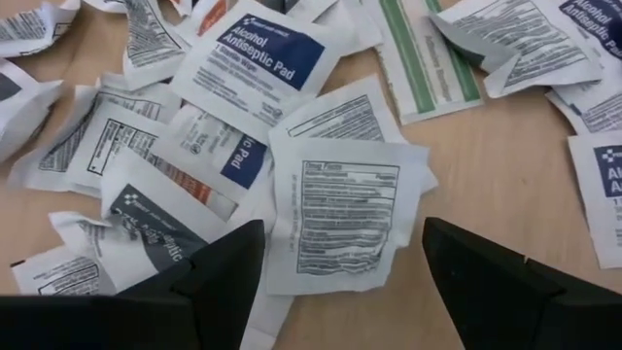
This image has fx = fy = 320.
<question>Tell me the end-effector-frame translation to the white packet. Give it in millimetres. Roughly is fine. Return JSON. Use signs: + is right and up and forward.</question>
<answer>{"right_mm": 1, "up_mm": 2, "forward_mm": 6}</answer>
